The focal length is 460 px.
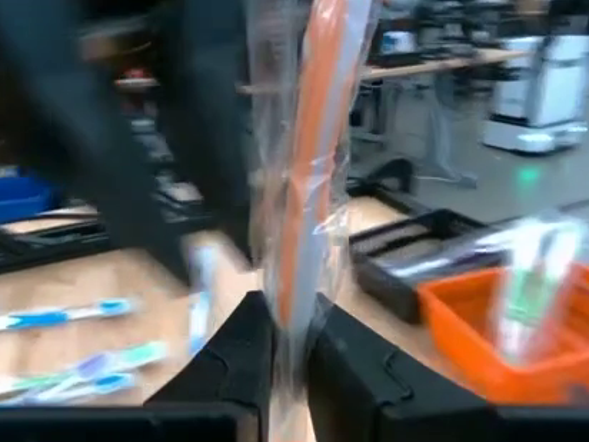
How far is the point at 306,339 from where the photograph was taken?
0.09 metres

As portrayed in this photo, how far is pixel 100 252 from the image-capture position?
0.58m

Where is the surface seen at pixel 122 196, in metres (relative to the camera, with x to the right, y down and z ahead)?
(-0.039, -0.005, 0.101)

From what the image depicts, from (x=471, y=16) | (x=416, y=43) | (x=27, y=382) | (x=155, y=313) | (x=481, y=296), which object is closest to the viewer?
(x=27, y=382)

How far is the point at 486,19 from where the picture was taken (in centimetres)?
326.0

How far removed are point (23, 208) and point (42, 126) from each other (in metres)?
2.13

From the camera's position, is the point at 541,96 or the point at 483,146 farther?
the point at 483,146

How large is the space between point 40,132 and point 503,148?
12.619 ft

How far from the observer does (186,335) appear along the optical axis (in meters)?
0.43

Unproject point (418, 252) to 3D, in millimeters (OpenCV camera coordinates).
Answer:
(137, 36, 542)

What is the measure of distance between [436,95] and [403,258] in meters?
2.78

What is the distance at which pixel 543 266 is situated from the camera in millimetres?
420

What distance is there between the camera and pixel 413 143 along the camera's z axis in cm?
365.4

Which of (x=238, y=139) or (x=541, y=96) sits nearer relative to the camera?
(x=238, y=139)

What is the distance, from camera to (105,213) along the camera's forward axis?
0.11 meters

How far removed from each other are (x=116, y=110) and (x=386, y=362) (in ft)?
0.27

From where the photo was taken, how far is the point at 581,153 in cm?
345.7
